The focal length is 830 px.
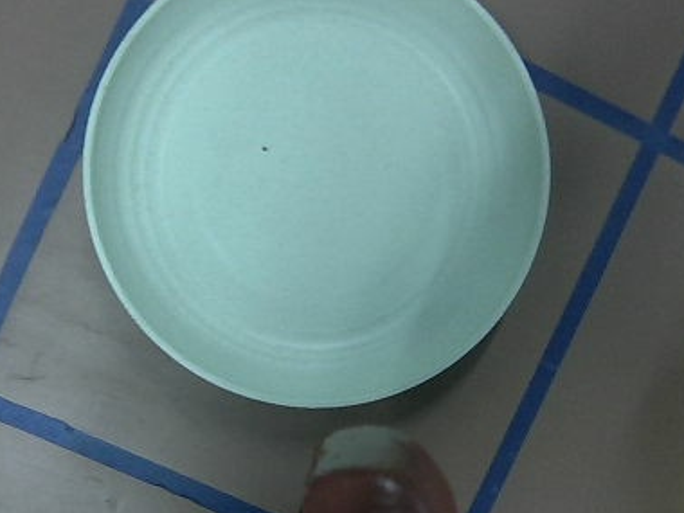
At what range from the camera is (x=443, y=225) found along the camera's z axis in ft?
1.265

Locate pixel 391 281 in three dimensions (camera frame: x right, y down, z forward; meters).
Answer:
(0.023, 0.012, 0.385)

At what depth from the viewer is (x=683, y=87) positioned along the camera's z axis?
1.345 feet

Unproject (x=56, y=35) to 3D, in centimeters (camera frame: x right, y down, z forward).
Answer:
(-12.4, -9.7, 36.4)

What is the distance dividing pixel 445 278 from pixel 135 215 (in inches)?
5.57

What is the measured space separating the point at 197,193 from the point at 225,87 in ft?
0.160

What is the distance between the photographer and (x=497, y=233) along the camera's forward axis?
37.4cm

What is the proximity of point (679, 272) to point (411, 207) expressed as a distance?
0.138 m

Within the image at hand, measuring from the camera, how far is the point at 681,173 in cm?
41.1

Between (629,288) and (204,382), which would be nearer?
(204,382)

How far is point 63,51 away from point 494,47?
18.7cm

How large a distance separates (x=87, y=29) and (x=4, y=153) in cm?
6.5

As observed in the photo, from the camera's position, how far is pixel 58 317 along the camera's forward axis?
14.41 inches

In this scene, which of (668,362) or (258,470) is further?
(668,362)

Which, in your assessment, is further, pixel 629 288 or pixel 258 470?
pixel 629 288

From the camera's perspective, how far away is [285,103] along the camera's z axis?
0.378 metres

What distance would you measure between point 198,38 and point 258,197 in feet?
0.242

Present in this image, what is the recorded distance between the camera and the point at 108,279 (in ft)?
1.208

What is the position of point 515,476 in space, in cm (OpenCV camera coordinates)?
(8.4, 10.6, 40.0)

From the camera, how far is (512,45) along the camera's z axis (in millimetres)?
364

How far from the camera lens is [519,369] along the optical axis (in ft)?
1.312
